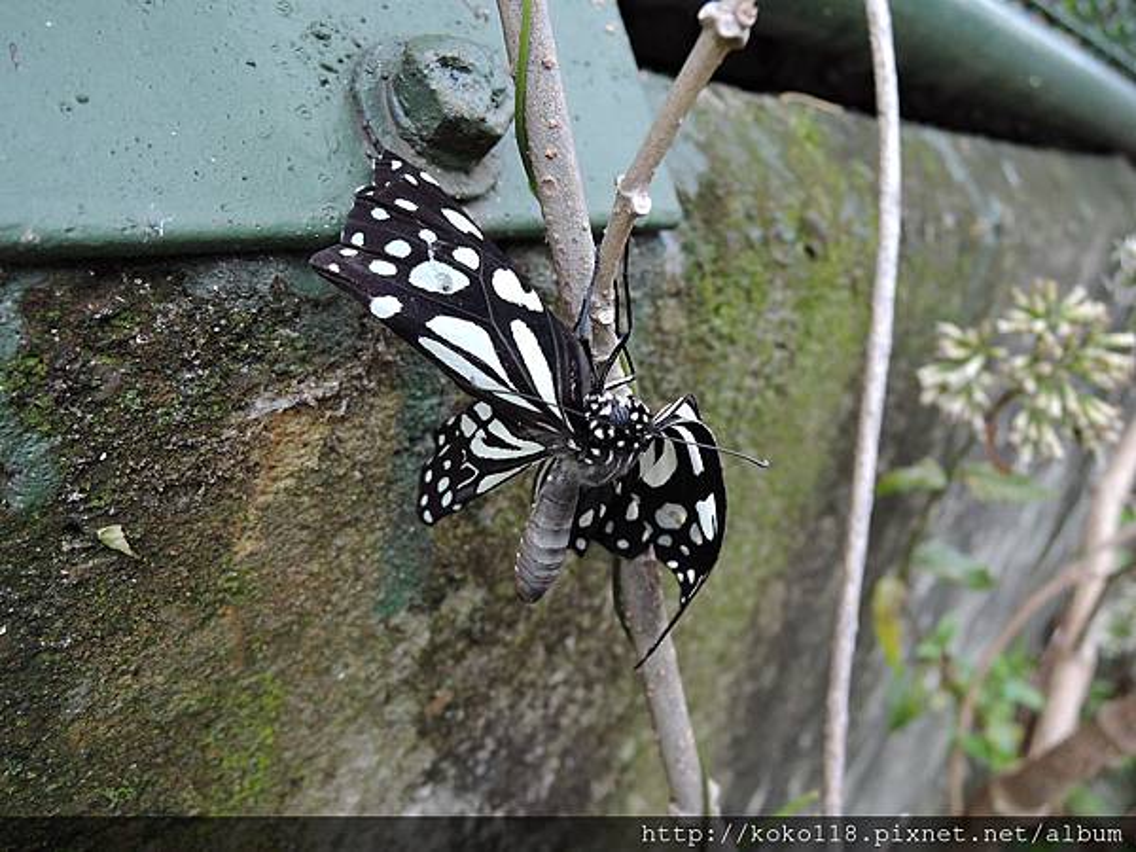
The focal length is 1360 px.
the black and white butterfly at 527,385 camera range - 7.7 inches
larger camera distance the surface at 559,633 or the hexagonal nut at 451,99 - the surface at 559,633
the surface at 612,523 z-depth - 8.7 inches
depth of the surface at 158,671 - 8.4 inches
